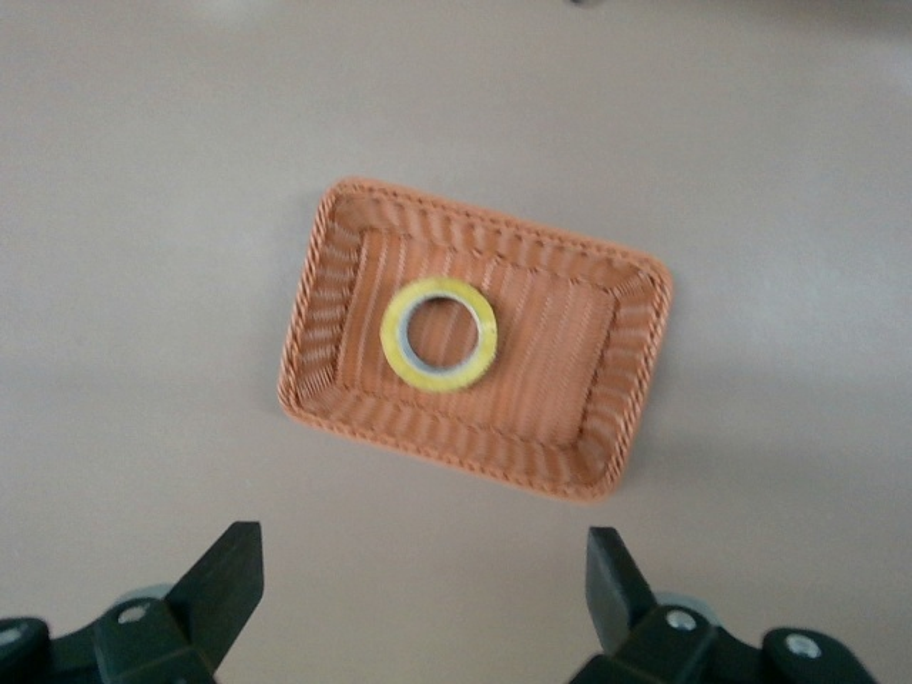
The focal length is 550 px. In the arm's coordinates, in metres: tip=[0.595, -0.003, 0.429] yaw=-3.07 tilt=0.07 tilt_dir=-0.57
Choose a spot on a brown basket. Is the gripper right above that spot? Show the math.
Brown basket: at (546, 426)
Spot straight below the gripper: (476, 388)
Offset right in the image ≈ 0.074 m
Offset up in the image ≈ -0.042 m
Image right, in the arm's axes = (cos(yaw), sin(yaw)) = (cos(-3.07), sin(-3.07)) = (-0.997, -0.072)
Image up, in the arm's axes = (-sin(yaw), cos(yaw)) = (0.072, -0.997)
Move = offset right * image right + offset up * image up = 0.074 * (-0.997, -0.072) + (-0.042) * (0.072, -0.997) = (-0.077, 0.037) m
Goal = tip + move = (0.595, -0.003) + (-0.077, 0.037) = (0.518, 0.034) m
Length of the move = sqrt((-0.077)^2 + 0.037^2) = 0.085 m
Lined up (within 0.02 m)? 0.085 >= 0.02, so no
